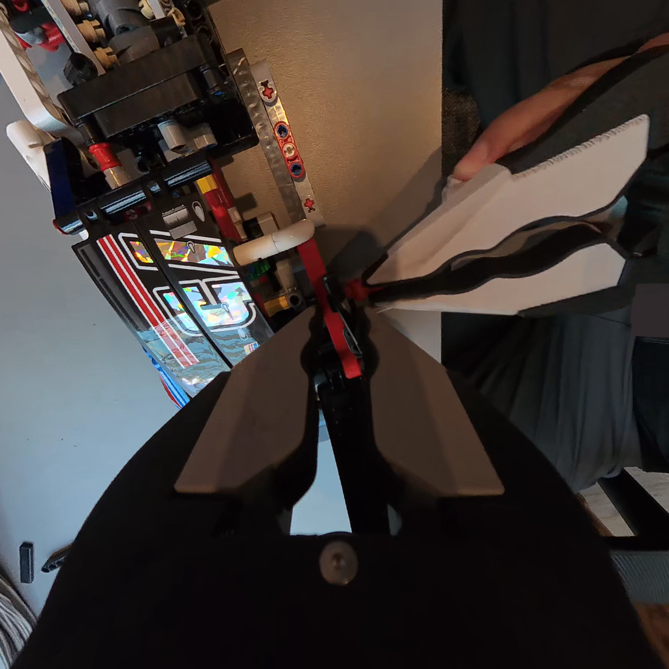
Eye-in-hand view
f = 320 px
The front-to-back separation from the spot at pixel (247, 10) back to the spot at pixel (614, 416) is 21.4 cm.
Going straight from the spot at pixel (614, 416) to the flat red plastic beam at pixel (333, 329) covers 39.9 cm.
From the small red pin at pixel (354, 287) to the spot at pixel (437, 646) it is 11.8 cm.
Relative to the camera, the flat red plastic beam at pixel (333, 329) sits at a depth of 14.2 cm.
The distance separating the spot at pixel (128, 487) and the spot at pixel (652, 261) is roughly 18.6 cm.
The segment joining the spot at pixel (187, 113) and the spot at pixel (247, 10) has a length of 7.0 cm.
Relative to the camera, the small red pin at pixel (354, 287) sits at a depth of 14.1 cm.
